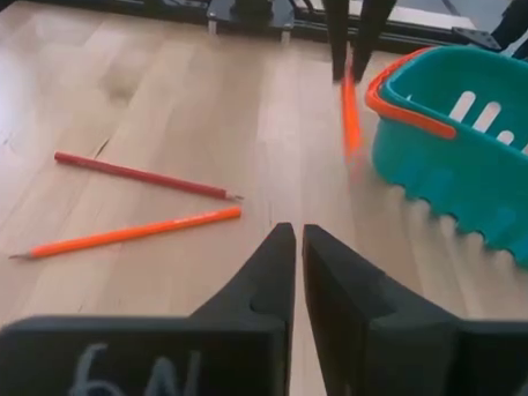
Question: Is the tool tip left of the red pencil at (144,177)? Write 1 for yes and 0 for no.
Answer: 0

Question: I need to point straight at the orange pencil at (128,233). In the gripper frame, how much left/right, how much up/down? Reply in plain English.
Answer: To center the orange pencil at (128,233) on the tool axis, the gripper moves 0.111 m to the left and 0.080 m down.

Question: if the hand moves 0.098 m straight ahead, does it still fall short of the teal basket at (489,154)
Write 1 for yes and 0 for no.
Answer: 1

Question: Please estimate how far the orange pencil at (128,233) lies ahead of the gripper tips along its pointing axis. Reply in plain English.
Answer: The approach depth from the fingertips to the orange pencil at (128,233) is about 0.165 m.

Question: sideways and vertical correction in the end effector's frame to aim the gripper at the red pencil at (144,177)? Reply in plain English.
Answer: The in-plane displacement from the gripper axis to the red pencil at (144,177) amounts to 0.111 m to the left and 0.053 m down.

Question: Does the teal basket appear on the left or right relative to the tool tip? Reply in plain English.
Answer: From the hand's current position, the teal basket is to the right.

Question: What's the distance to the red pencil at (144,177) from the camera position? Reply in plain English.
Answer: Measured from the camera, the red pencil at (144,177) is 0.335 m away.

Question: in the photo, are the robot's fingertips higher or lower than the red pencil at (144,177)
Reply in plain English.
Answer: The robot's fingertips are lower in the photo.

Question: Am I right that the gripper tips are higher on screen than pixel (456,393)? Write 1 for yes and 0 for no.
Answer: 1.

